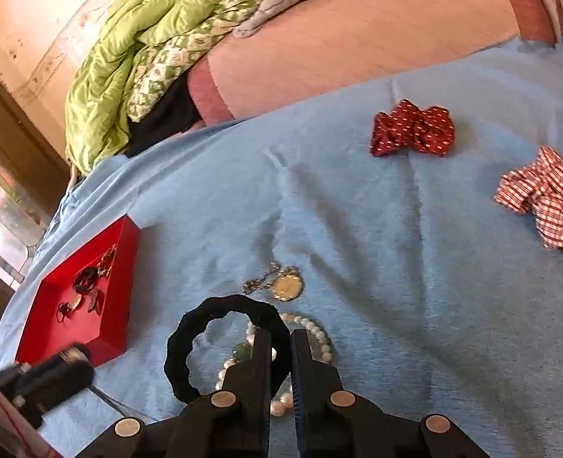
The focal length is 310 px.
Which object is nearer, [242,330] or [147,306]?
[242,330]

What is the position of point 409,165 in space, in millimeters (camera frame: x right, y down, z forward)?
(123, -63, 276)

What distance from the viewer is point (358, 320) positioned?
0.611 ft

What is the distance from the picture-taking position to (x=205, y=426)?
0.06 metres

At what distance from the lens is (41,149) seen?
1.02 metres

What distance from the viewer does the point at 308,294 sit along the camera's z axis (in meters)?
0.23

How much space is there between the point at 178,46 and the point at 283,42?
0.24 meters

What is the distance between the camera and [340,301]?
0.20m

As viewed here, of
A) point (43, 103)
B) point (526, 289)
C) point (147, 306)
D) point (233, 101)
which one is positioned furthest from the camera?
point (43, 103)

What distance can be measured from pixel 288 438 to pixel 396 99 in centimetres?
41.4

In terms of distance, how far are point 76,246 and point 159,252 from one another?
1.006ft

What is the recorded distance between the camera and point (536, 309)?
0.434 ft

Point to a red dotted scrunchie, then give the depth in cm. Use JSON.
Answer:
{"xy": [412, 127], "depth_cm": 26.9}

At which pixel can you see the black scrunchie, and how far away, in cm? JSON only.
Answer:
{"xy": [227, 348], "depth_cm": 21.9}

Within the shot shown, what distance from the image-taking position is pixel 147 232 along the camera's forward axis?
43.2 cm

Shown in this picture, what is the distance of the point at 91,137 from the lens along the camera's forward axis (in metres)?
0.70

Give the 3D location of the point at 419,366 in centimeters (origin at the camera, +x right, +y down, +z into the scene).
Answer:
(7.6, 7.3, 14.3)

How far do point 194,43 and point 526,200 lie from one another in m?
0.65

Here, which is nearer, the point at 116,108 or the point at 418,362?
the point at 418,362
